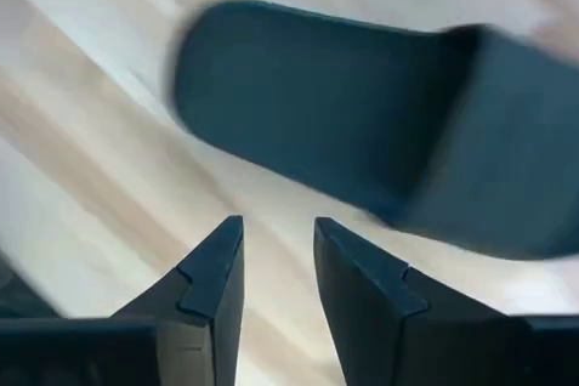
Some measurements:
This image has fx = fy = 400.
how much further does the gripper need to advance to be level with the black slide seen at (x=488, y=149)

85 millimetres.

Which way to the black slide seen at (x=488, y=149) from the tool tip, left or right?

Right.

